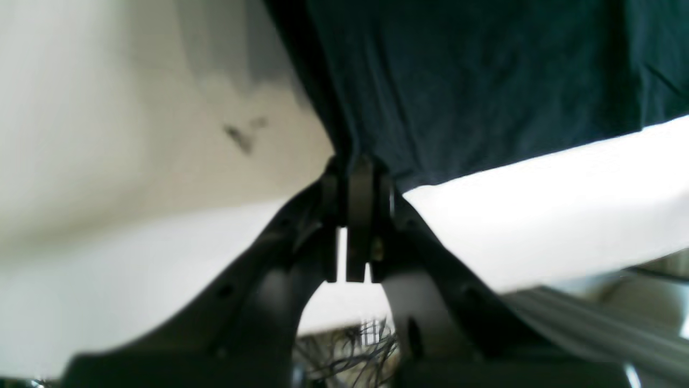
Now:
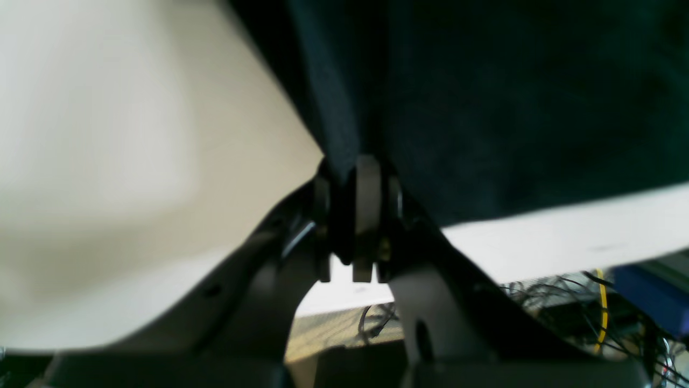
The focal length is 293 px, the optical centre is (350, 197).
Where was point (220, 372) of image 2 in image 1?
on the gripper
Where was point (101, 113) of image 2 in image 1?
out of view
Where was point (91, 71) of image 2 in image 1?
out of view
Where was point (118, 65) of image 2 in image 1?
out of view
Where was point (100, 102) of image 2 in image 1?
out of view
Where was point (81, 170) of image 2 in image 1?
out of view
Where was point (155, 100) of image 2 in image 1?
out of view
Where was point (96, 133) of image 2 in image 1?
out of view
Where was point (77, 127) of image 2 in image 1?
out of view
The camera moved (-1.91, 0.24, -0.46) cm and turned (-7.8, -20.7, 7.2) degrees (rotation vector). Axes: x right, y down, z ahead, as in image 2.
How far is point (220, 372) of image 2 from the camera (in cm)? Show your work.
In image 1: it moves with the camera, so can't triangulate
Depth by eye ≈ 4.0 cm
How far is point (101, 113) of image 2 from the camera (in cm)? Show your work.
In image 1: out of view, so can't triangulate
Depth by eye ≈ 15.1 cm
